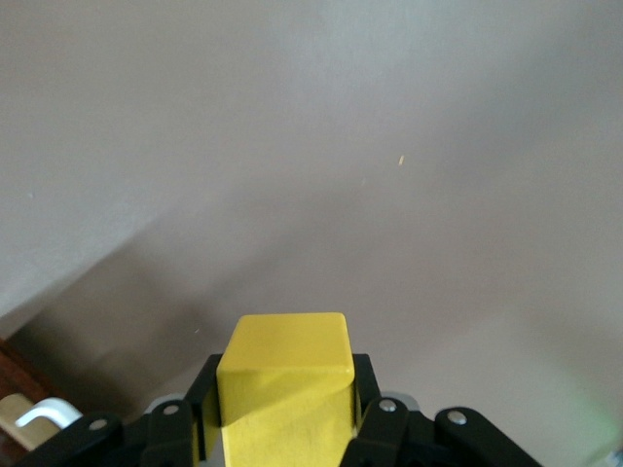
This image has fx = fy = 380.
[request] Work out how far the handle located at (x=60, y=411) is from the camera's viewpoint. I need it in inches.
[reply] 12.3
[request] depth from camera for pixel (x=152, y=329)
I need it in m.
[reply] 0.449
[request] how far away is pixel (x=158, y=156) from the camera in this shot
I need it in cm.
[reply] 39.4
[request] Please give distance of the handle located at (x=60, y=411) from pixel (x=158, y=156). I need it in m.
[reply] 0.249
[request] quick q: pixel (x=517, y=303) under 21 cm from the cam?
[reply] Nope.
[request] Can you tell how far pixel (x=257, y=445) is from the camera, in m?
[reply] 0.139
